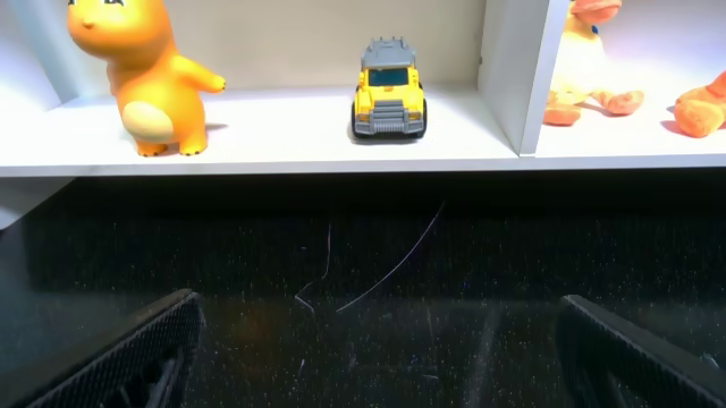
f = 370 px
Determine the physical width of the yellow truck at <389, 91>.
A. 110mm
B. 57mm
B
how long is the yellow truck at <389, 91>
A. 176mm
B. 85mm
B
